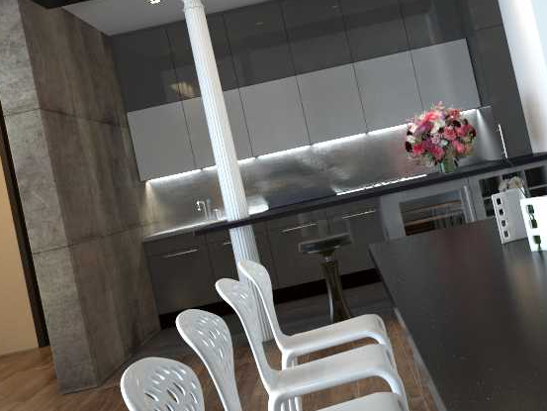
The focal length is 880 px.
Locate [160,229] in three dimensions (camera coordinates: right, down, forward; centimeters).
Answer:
(-119, 25, 944)

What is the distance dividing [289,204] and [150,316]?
1.86 metres

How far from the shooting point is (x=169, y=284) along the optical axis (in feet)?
28.4

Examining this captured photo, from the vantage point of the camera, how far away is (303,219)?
28.0 ft

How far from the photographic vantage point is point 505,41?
8343 mm

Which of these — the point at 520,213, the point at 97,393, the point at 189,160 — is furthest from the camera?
the point at 189,160

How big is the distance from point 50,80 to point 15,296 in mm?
3439

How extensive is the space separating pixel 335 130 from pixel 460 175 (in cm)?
286

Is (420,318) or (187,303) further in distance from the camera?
(187,303)

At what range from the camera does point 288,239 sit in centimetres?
855

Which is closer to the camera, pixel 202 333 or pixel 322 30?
pixel 202 333

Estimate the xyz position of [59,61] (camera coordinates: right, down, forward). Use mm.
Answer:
(-1717, -1156, 7087)

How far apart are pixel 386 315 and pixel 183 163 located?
322cm

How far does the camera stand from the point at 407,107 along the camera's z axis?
29.0ft

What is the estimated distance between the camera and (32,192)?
639 centimetres

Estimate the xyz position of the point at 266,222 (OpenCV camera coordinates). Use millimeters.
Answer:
(-65, 160, 8568)

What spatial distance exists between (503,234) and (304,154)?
578 cm

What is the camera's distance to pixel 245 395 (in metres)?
5.09

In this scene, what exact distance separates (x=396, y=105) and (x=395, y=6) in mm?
1016

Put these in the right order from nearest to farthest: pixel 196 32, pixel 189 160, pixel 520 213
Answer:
pixel 520 213 < pixel 196 32 < pixel 189 160

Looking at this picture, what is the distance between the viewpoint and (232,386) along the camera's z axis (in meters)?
2.53

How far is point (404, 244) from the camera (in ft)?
13.5

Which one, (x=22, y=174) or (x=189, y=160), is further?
(x=189, y=160)
